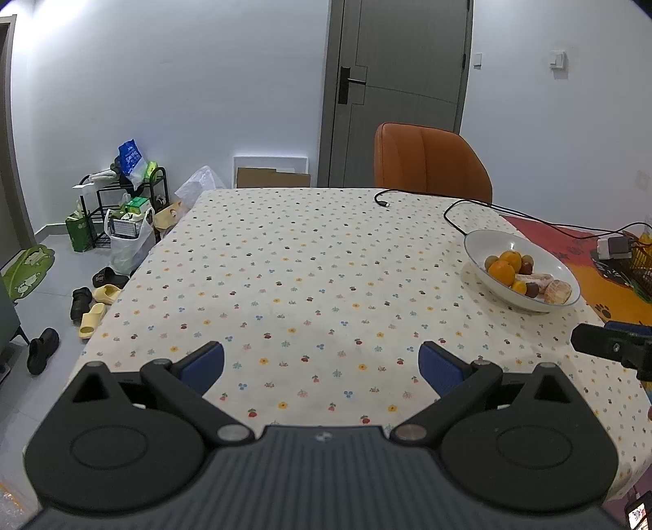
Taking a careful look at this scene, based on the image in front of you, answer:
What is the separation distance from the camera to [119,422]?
0.052 metres

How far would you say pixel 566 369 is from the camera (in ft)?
0.849

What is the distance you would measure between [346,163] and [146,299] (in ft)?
5.549

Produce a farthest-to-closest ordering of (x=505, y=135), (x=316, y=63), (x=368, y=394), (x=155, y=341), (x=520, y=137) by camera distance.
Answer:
1. (x=316, y=63)
2. (x=505, y=135)
3. (x=520, y=137)
4. (x=155, y=341)
5. (x=368, y=394)

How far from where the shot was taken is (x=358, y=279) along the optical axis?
38.5 centimetres

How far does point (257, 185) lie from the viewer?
179.0 centimetres

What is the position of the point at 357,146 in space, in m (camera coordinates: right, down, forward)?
(0.212, -0.779, 1.752)

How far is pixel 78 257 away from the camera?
1663 mm

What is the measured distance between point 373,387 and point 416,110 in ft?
6.080

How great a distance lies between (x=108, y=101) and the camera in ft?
4.555

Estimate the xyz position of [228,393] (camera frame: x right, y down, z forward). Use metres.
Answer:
(-0.079, 0.101, 0.232)

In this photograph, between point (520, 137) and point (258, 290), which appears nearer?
point (258, 290)

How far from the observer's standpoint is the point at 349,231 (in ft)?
1.639

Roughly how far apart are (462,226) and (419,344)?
358 mm

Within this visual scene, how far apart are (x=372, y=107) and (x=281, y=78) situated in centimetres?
56.9

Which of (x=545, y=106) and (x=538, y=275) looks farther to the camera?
(x=545, y=106)

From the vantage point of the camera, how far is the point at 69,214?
1.770 meters

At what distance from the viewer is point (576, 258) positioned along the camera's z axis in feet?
1.728

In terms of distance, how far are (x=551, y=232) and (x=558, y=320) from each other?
42.8 centimetres

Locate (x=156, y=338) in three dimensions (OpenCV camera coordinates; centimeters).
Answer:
(-17.0, 6.7, 27.1)

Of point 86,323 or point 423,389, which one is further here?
point 86,323

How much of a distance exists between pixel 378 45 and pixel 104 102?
5.884ft

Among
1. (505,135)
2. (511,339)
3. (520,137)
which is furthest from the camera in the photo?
(505,135)
